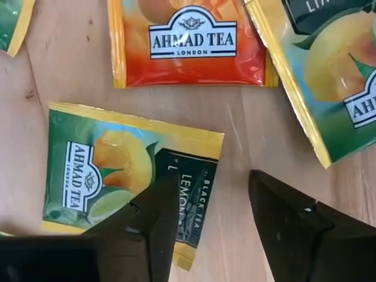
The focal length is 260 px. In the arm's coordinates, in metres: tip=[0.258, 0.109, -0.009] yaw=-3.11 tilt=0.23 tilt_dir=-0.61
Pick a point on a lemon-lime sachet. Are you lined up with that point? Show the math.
Lemon-lime sachet: pixel (131, 180)
Going straight down, the gripper lands at: (221, 181)
Gap right in the image ≈ -0.040 m
Gap up in the image ≈ -0.002 m
Image right, in the arm's axes = (cos(yaw), sin(yaw)) = (cos(-3.11), sin(-3.11)) = (-1.000, -0.032)
Image up, in the arm's axes = (-sin(yaw), cos(yaw)) = (0.032, -1.000)
Move = gap right * image right + gap up * image up = -0.040 * (-1.000, -0.032) + (-0.002) * (0.032, -1.000) = (0.040, 0.003) m
Target = tip + move = (0.258, 0.109) + (0.040, 0.003) = (0.298, 0.112) m
Distance to move = sqrt(0.040^2 + 0.003^2) = 0.040 m
Lined up (within 0.02 m)? 0.040 >= 0.02, so no
